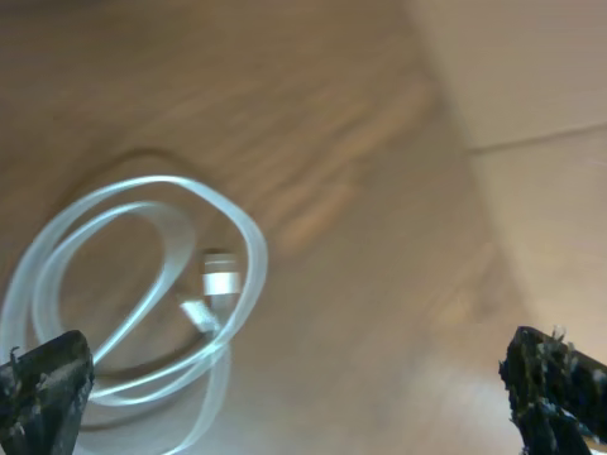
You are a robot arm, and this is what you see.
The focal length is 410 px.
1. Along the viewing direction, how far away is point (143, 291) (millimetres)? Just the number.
238
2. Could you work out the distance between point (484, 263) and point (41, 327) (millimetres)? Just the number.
432
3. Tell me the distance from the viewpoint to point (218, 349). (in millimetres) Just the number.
265
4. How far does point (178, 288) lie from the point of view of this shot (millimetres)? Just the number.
251
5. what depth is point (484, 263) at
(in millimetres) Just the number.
471
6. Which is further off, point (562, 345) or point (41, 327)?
point (41, 327)
